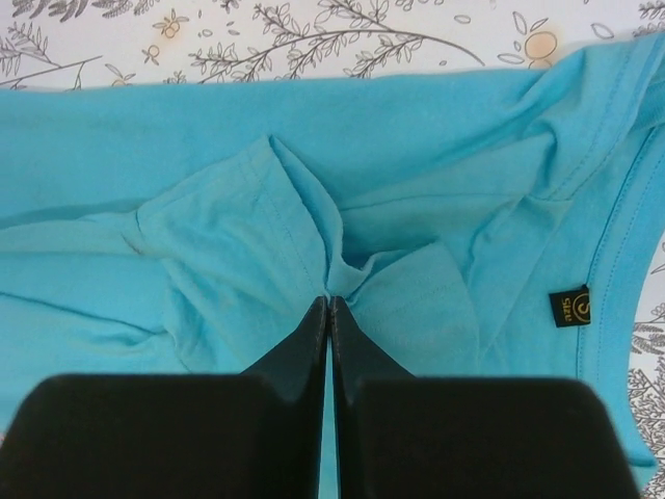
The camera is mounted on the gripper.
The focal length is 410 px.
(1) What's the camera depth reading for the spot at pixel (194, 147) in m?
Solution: 0.209 m
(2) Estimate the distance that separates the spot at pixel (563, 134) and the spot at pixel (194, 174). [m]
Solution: 0.167 m
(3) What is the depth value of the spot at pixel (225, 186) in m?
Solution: 0.194 m
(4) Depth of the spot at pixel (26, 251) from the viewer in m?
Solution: 0.234 m
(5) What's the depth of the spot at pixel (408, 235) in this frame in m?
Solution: 0.192 m
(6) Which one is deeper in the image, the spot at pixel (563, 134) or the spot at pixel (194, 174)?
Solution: The spot at pixel (194, 174)
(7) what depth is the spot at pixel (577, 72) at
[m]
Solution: 0.164 m
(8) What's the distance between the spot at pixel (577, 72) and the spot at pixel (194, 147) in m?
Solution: 0.177 m
